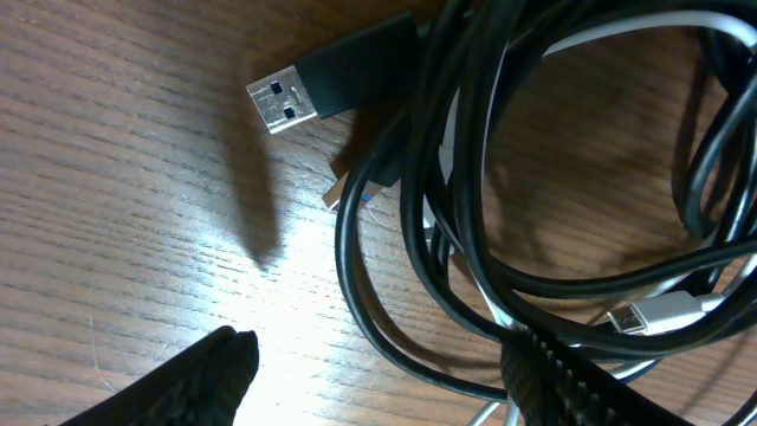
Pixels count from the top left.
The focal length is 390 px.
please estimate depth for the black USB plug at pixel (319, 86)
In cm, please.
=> ~8.8cm
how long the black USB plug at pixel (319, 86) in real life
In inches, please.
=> ~1.6in
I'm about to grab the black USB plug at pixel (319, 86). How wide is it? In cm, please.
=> ~1.4cm
